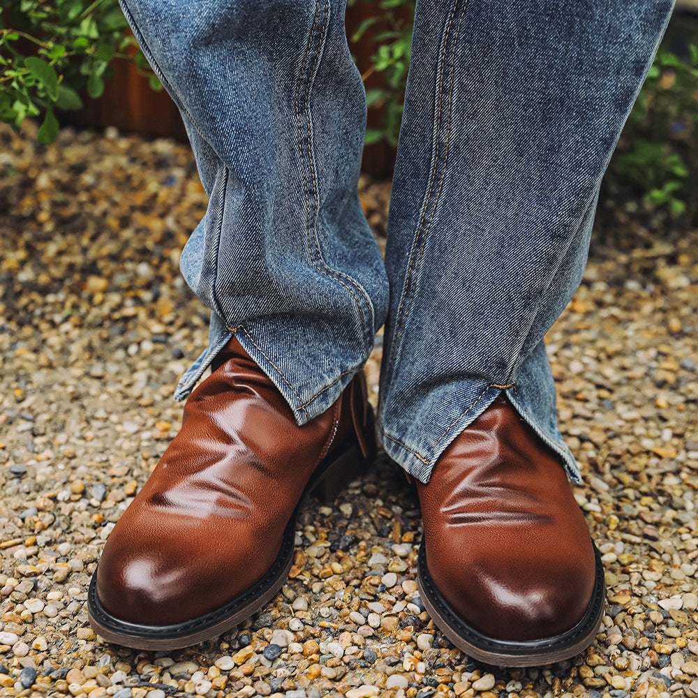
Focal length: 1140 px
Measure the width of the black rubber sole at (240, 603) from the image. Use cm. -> Approximately 9.9cm.
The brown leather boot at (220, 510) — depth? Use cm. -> Approximately 69.7cm.
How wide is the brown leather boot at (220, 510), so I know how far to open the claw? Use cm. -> Approximately 10.2cm.
